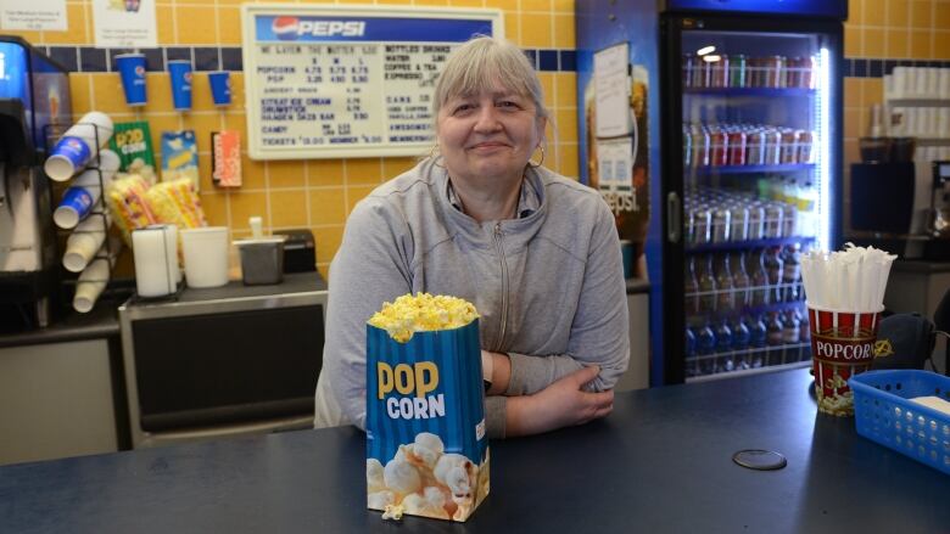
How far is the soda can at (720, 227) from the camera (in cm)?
346.5
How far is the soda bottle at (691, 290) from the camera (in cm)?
354.9
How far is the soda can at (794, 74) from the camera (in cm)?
346.5
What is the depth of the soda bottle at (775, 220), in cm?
356.1
